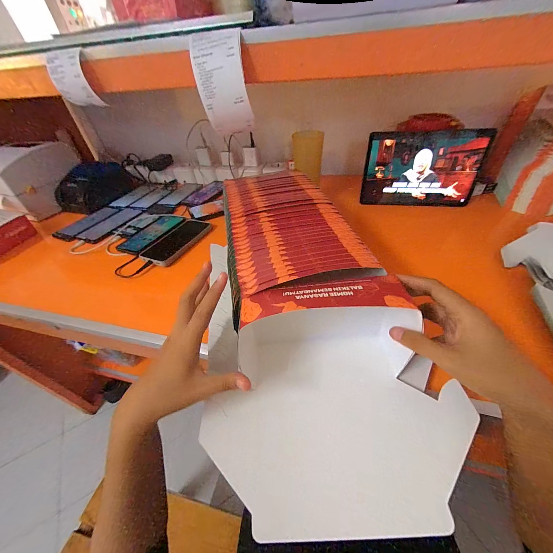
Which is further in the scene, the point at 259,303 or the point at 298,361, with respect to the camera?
the point at 298,361

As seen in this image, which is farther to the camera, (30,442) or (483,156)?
(30,442)

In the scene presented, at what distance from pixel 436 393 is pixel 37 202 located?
1.011 meters

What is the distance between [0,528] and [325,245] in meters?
1.493

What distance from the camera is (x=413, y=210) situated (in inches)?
28.33

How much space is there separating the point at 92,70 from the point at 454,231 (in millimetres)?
892

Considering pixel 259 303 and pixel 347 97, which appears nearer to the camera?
pixel 259 303

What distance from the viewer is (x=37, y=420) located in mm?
1095

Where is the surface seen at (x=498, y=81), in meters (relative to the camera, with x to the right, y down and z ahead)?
(0.536, -0.472, 0.584)

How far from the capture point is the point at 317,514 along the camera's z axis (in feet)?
0.749

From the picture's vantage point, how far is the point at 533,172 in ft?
1.695

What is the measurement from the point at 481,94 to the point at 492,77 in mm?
35

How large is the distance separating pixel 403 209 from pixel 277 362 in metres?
0.640

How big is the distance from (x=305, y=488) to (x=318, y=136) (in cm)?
62.6

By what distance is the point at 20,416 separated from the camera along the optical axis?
3.575 feet

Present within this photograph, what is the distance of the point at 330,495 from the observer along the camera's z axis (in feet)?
0.785

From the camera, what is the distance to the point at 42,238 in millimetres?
677

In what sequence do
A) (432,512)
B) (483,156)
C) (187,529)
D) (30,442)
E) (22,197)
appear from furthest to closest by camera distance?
(30,442), (22,197), (483,156), (187,529), (432,512)

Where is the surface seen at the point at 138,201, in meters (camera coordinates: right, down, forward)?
(-0.429, -0.234, 0.749)

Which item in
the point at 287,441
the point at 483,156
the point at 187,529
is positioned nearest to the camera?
the point at 287,441

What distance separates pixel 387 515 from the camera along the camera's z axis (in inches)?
8.57

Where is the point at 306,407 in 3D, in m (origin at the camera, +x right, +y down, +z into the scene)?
(0.036, 0.161, 0.297)

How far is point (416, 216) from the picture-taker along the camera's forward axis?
720 millimetres
